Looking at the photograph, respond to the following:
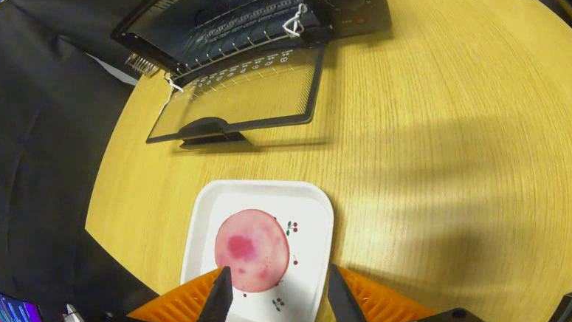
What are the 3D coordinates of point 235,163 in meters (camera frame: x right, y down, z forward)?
(-0.055, 0.003, 0.258)

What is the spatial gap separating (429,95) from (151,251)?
409mm

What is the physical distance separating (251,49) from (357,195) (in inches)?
8.55

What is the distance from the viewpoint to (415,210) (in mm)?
156

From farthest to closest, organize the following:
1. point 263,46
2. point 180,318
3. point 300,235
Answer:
1. point 263,46
2. point 300,235
3. point 180,318

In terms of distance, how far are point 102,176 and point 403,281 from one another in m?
0.67

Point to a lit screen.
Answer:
[14,320]

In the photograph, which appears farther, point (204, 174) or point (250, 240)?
point (204, 174)

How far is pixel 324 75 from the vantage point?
0.23 meters

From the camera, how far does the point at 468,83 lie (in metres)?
0.16

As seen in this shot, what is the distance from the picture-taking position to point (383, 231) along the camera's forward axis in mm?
161

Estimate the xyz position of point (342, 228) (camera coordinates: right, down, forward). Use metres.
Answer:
(0.045, 0.061, 0.179)

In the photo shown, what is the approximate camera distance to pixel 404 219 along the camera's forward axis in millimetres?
157

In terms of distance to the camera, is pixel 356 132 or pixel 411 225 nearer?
pixel 411 225

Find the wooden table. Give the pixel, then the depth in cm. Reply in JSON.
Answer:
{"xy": [454, 146], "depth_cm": 15.4}

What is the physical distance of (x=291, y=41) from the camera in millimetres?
227

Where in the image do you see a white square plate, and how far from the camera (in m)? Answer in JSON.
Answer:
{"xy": [308, 242], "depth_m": 0.180}

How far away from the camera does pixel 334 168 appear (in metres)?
0.20

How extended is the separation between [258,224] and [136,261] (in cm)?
27.3

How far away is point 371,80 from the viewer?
0.21m
